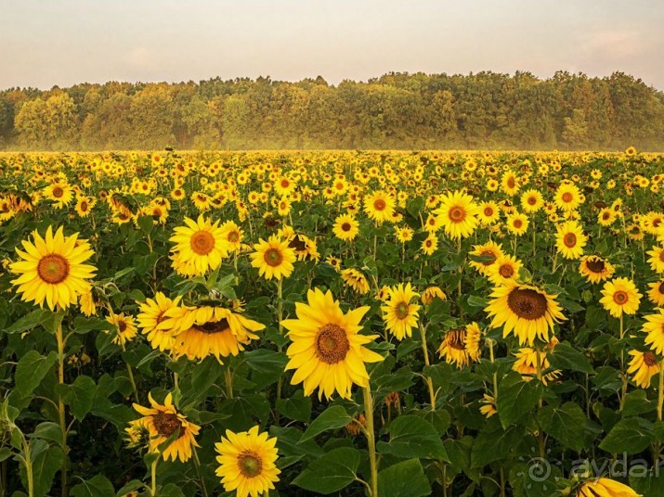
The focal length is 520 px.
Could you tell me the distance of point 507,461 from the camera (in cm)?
223

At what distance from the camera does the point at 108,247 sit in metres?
6.60

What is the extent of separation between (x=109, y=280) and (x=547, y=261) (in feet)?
20.1

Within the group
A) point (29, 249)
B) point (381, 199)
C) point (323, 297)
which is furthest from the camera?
point (381, 199)

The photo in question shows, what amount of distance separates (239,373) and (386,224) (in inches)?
227

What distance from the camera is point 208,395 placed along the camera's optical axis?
2.12 m

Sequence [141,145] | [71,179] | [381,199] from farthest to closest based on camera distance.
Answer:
[141,145] > [71,179] > [381,199]

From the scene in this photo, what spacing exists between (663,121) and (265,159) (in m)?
67.0

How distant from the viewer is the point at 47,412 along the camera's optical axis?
7.85ft

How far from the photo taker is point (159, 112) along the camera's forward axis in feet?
207

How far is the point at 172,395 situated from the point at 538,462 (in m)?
1.53

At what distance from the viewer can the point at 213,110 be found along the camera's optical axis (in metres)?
64.3

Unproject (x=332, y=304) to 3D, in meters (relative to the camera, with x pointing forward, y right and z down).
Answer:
(1.44, 0.00, 0.16)

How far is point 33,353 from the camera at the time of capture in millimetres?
2126

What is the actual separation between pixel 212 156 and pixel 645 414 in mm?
13768

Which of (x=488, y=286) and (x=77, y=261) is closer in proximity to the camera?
(x=77, y=261)

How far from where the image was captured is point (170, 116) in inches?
2490

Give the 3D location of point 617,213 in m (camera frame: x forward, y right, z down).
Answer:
(7.02, 3.82, -0.47)

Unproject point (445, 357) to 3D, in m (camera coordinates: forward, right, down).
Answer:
(3.42, 0.74, 0.72)

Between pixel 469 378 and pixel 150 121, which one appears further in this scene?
pixel 150 121

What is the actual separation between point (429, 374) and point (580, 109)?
7236 cm

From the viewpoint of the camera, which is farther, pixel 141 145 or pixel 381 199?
pixel 141 145

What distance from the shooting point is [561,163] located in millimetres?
16663
